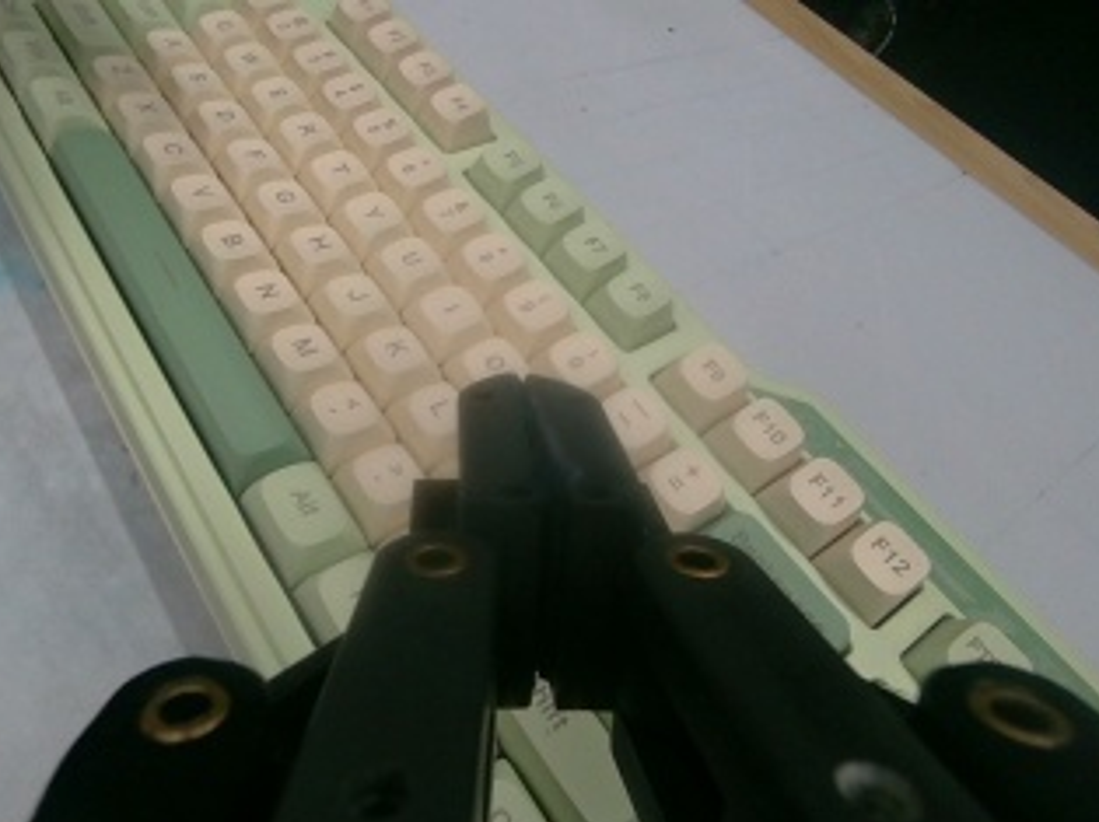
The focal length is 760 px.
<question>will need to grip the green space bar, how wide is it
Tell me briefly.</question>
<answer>The green space bar is approximately 0.017 m in width.</answer>
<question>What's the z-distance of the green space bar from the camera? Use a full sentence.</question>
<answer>From the viewpoint of this photo, the green space bar is 0.160 m away.</answer>
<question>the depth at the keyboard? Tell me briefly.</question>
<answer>The keyboard lies at roughly 0.191 m from the camera.</answer>
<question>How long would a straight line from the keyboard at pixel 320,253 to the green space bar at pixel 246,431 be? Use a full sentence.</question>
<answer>The distance from the keyboard at pixel 320,253 to the green space bar at pixel 246,431 is 0.055 m.</answer>
